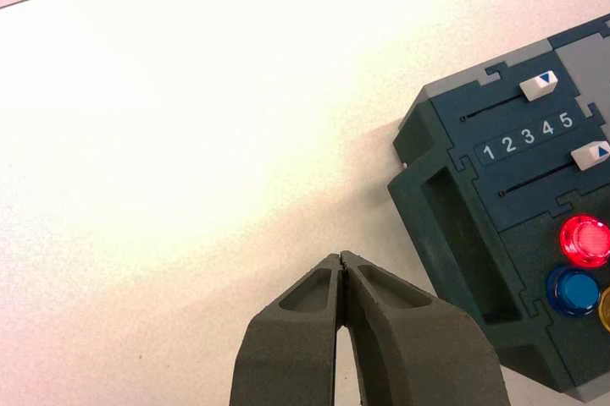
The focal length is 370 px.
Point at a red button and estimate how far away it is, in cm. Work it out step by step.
Location: (585, 240)
Endpoints: (571, 263), (599, 220)
Size in the image = √((599 - 571)² + (263 - 220)²) = 51 px
Actual size ≈ 3.2 cm
Depth = focal length × actual size / size in the image = 370 × 3.2 / 51 = 23.2 cm
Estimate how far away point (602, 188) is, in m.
0.238
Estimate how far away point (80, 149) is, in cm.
32.5
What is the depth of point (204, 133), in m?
0.330
